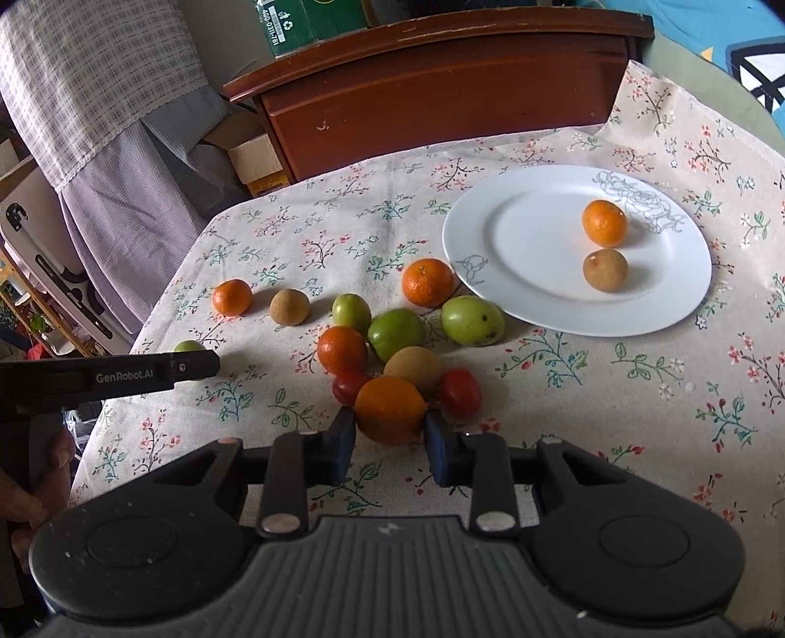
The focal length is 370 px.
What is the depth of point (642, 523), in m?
0.05
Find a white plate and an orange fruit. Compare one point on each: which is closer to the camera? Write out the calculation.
White plate: pixel (495, 299), depth ≈ 20.6 cm
Orange fruit: pixel (389, 409), depth ≈ 13.5 cm
Depths: 13.5 < 20.6
Answer: orange fruit
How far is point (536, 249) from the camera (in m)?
0.24
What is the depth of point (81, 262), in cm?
58.3
